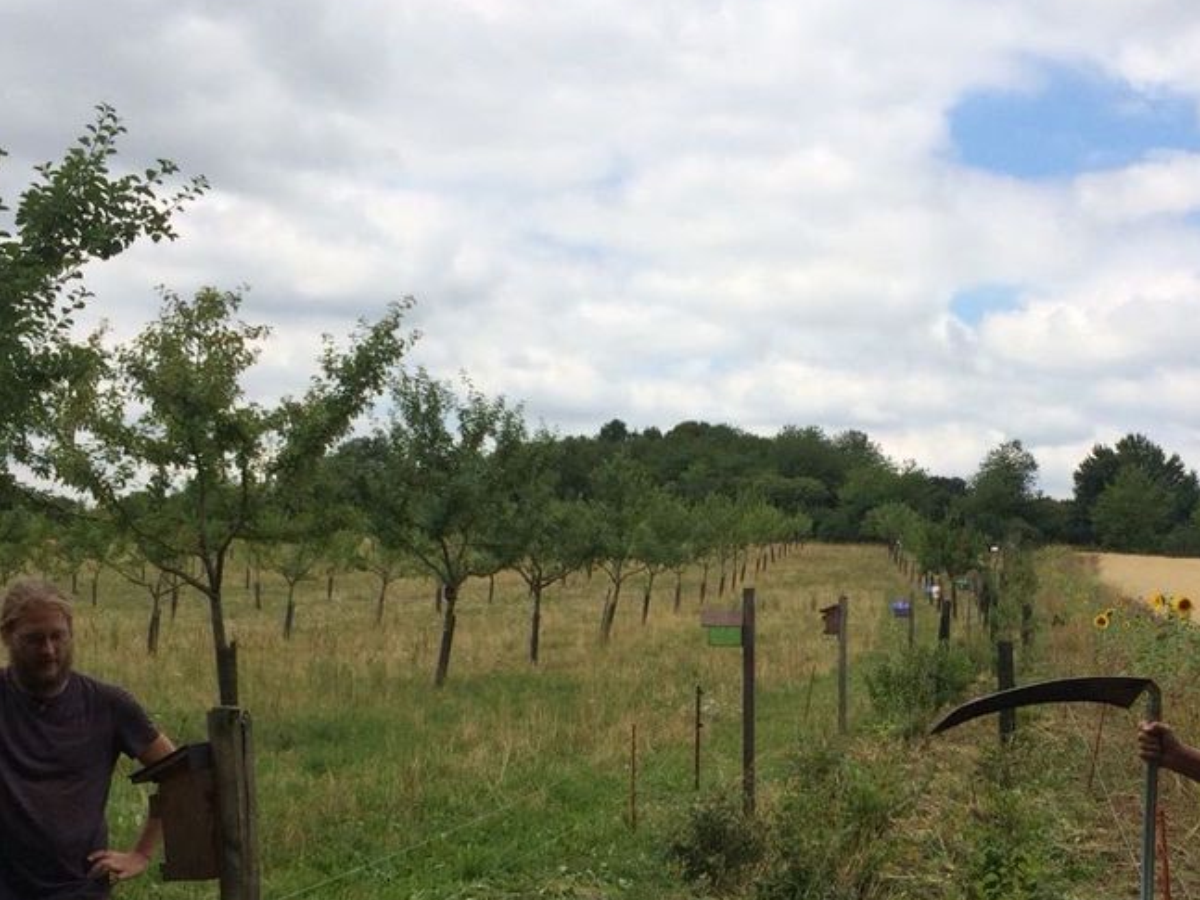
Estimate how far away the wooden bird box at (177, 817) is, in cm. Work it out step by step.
Endpoints: (180, 746), (209, 882)
Actual size ≈ 36.6 cm
Size in the image = √((209 - 180)² + (882 - 746)²) = 139 px
Focal length ≈ 1260 px
Distance = focal length × actual size / size in the image = 1260 × 36.6 / 139 = 331.8 cm
